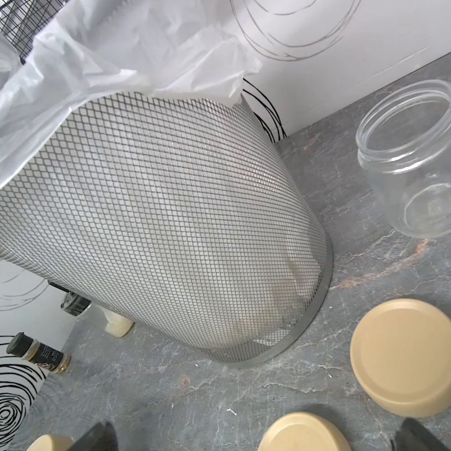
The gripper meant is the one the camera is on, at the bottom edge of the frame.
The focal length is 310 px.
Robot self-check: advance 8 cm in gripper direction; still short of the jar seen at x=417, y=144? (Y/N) Y
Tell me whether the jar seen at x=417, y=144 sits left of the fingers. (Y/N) N
